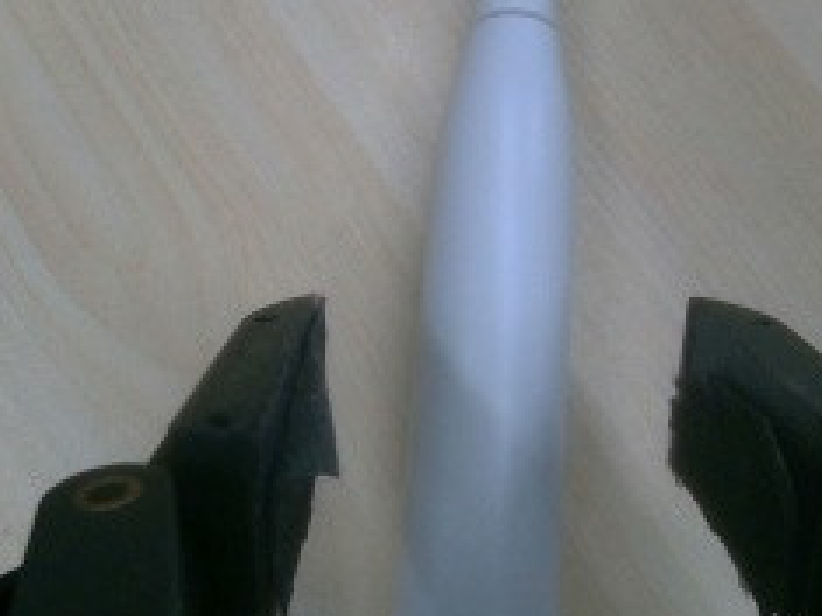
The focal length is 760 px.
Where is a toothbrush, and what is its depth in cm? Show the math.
Location: (477, 586)
Endpoints: (424, 298), (567, 306)
Apparent span = sqrt((567 - 424)^2 + (306 - 298)^2) = 143 px
True span: about 2.4 cm
Distance from the camera = focal length * true span / apparent span = 760 * 2.4 / 143 = 12.8 cm
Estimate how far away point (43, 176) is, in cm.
14.4
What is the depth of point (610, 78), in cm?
14.9
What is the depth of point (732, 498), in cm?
8.3
